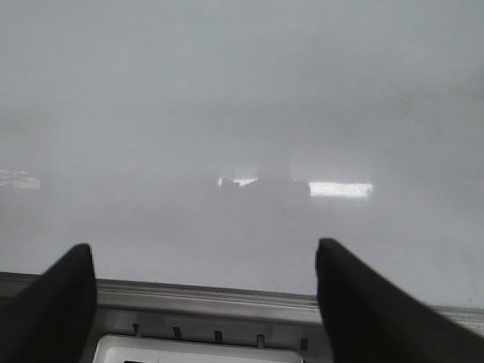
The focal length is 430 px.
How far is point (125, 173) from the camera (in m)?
0.304
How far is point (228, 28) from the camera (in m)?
0.290
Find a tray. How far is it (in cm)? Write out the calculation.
Location: (196, 352)
Edge pixels: (94, 353), (298, 353)
Apparent size = 298 - 94 = 204 px
True size: about 19.5 cm
Depth = focal length * true size / apparent size = 430 * 19.5 / 204 = 41.1 cm
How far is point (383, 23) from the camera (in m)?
0.275
